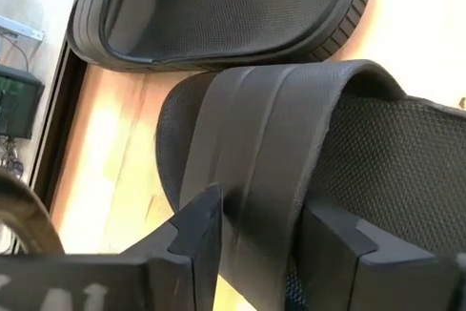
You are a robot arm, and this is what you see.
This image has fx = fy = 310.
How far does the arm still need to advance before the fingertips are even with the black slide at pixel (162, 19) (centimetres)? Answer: approx. 12.0 cm
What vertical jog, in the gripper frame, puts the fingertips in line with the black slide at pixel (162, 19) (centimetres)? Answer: up 6.2 cm
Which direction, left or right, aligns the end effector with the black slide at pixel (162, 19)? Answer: left
